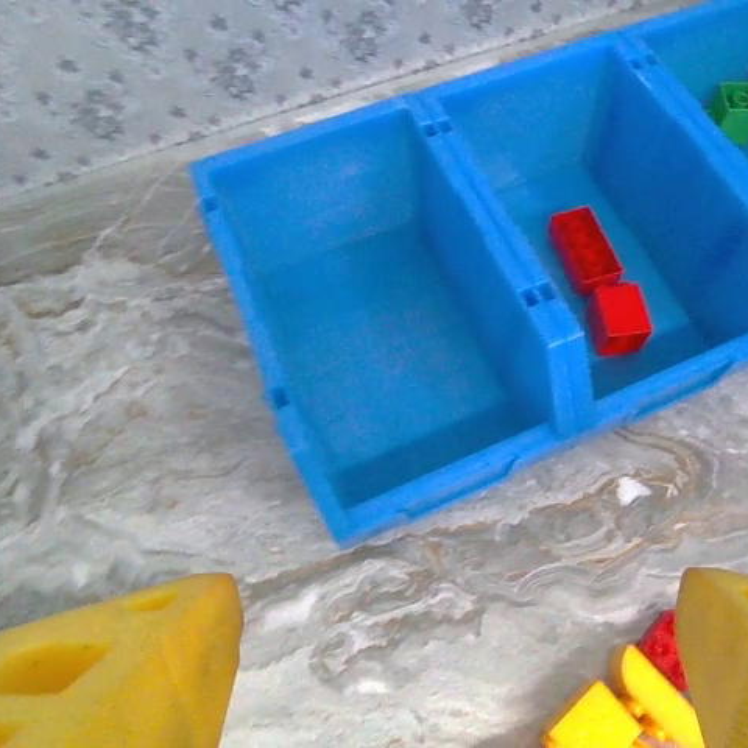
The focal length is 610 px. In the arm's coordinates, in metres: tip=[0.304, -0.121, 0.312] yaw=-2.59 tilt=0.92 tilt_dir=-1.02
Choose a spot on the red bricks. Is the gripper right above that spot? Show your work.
Red bricks: pixel (594, 281)
Going straight down, the gripper lands at: (454, 665)
Error right in the picture ≈ 0.100 m
Error up in the picture ≈ 0.248 m
Picture right, in the arm's axes = (cos(yaw), sin(yaw)) = (cos(-2.59), sin(-2.59)) = (-0.852, -0.524)
Picture up, in the arm's axes = (-sin(yaw), cos(yaw)) = (0.524, -0.852)
Move = error right × picture right + error up × picture up = 0.100 × (-0.852, -0.524) + 0.248 × (0.524, -0.852) = (0.045, -0.264) m
Target = tip + move = (0.304, -0.121) + (0.045, -0.264) = (0.349, -0.385) m
Distance to move = √(0.045² + (-0.264)²) = 0.268 m
Lined up (within 0.02 m)? 0.268 ≥ 0.02, so no
